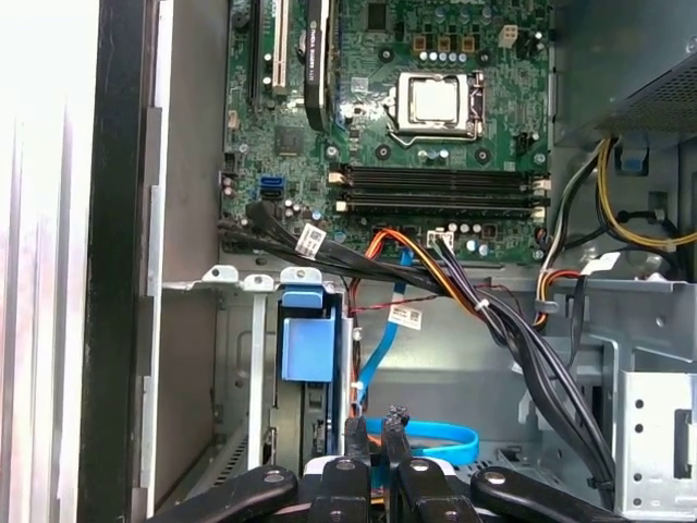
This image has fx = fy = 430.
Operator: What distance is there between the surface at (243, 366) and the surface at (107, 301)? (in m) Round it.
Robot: About 0.18 m apart.
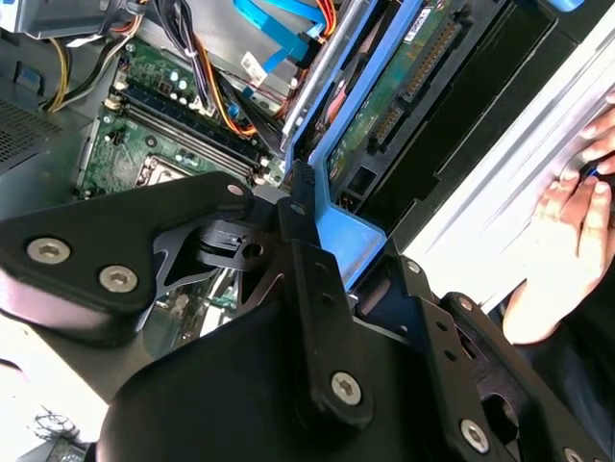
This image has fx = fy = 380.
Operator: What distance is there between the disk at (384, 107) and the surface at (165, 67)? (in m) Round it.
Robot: About 0.28 m apart.
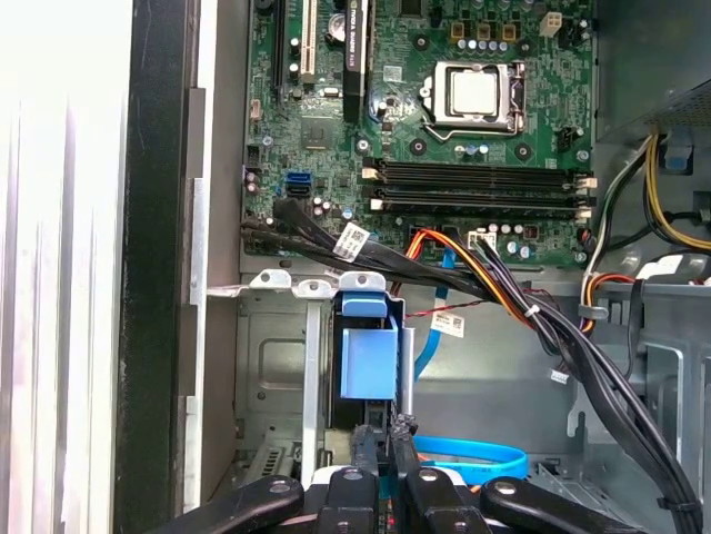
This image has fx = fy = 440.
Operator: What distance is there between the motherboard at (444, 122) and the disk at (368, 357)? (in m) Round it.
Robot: About 0.20 m apart.
